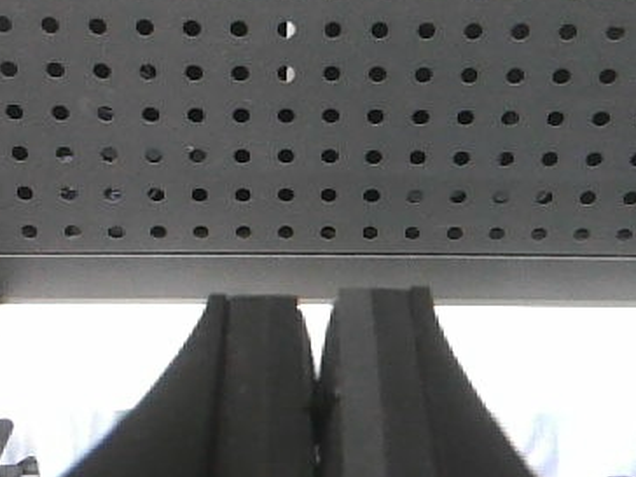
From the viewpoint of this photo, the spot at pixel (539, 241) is 0.330 metres away.
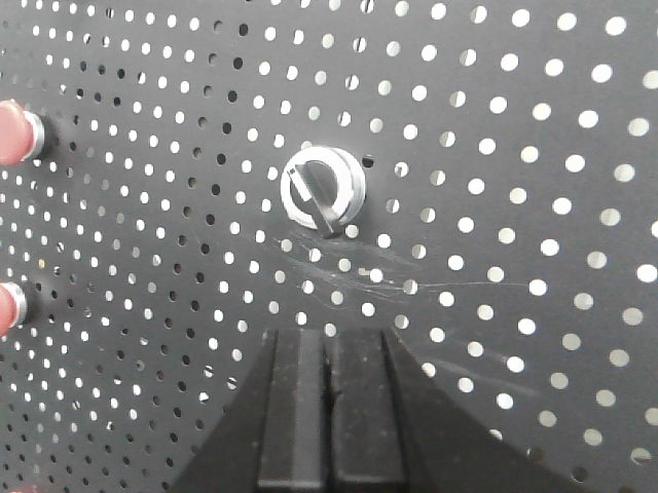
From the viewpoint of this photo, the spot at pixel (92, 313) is 0.329 metres away.
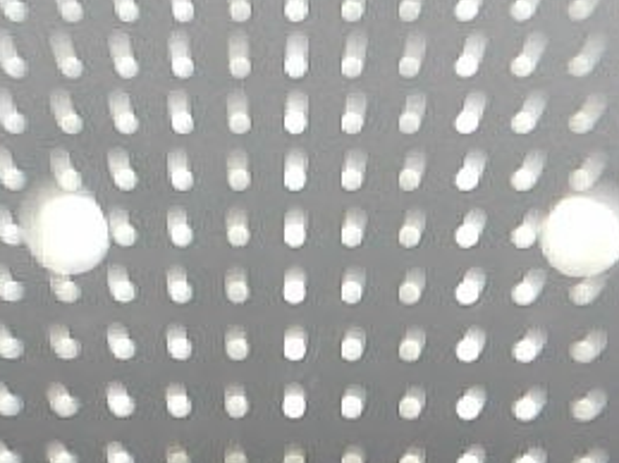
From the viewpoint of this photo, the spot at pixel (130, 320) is 0.324 metres away.
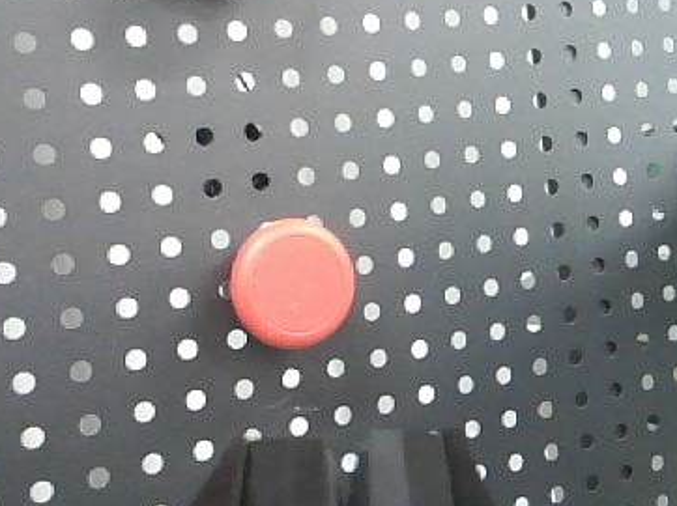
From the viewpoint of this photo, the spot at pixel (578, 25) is 0.342 metres away.
